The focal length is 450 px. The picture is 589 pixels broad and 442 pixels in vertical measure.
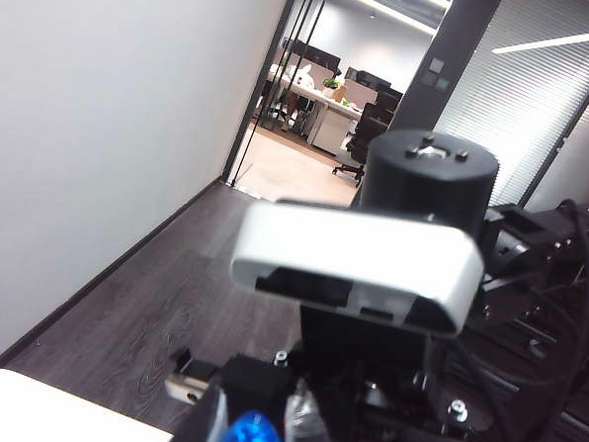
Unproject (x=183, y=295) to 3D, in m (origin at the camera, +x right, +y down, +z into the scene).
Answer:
(-0.519, 0.346, 2.107)

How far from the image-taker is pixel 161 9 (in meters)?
1.306

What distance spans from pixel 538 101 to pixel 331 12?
2339 mm

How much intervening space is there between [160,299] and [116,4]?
4.204ft

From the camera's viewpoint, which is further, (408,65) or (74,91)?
(408,65)

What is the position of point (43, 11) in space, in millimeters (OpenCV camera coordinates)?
(-490, -411, 886)

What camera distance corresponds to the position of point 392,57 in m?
3.806

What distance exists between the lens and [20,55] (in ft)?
2.899

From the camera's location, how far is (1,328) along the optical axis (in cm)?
129.2

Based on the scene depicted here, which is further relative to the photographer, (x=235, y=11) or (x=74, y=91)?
(x=235, y=11)

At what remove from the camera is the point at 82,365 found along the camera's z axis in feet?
5.048

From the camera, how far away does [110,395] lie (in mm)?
1485

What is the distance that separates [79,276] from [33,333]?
0.235 metres

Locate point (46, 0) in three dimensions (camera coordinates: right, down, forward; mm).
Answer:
(-483, -430, 881)

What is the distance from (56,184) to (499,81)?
74.40 inches

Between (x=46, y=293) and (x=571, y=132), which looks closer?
(x=46, y=293)

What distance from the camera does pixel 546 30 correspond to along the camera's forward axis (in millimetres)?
1986

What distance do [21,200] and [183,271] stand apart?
4.013 feet

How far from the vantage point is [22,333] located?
4.703 feet

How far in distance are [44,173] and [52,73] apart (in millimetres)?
271

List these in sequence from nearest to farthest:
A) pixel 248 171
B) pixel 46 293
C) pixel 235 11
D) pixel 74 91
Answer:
1. pixel 74 91
2. pixel 46 293
3. pixel 235 11
4. pixel 248 171

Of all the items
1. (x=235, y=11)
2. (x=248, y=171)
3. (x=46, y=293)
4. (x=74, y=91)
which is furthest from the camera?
(x=248, y=171)

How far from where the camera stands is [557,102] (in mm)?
2042
